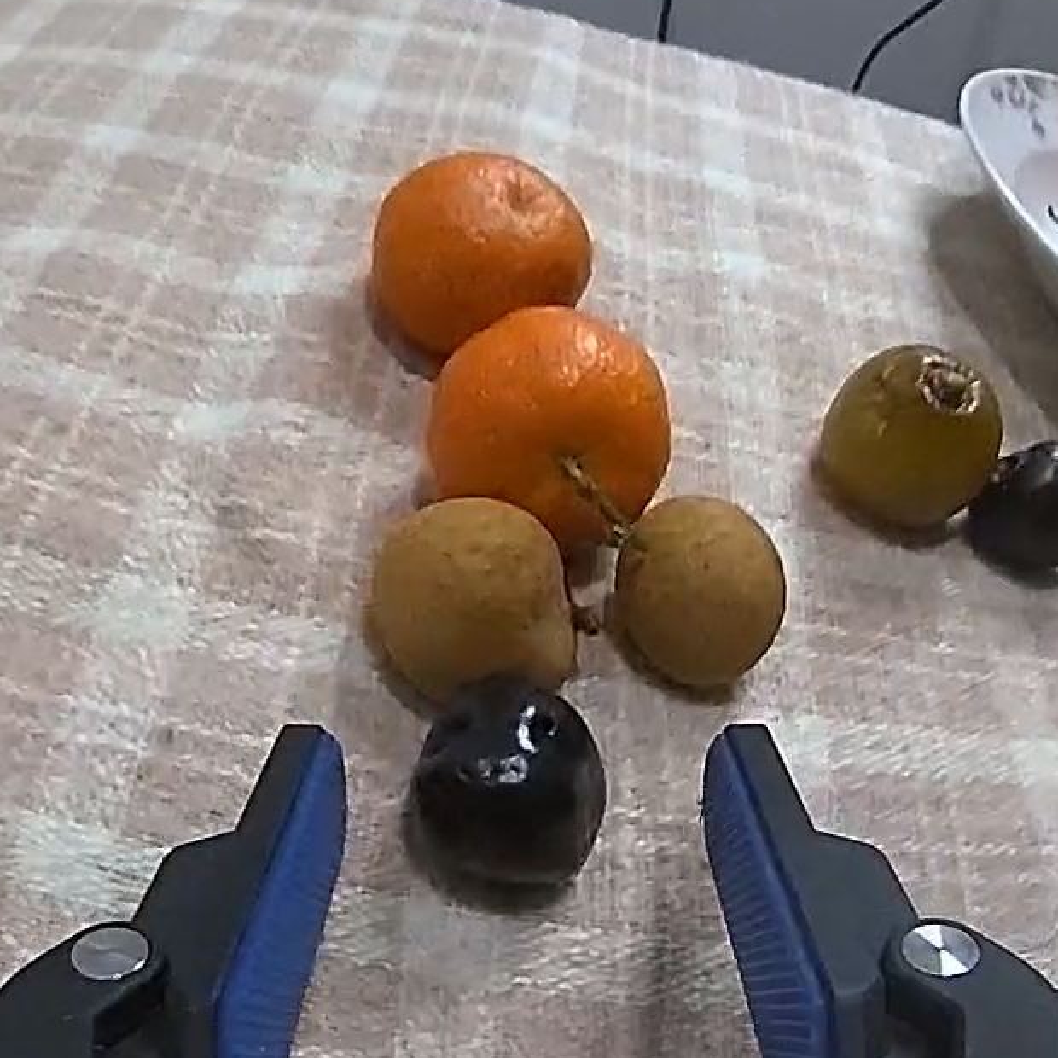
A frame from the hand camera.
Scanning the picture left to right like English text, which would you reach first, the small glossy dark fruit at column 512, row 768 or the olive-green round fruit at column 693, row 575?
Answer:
the small glossy dark fruit
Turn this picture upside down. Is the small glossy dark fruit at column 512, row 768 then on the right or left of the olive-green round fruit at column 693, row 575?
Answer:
right
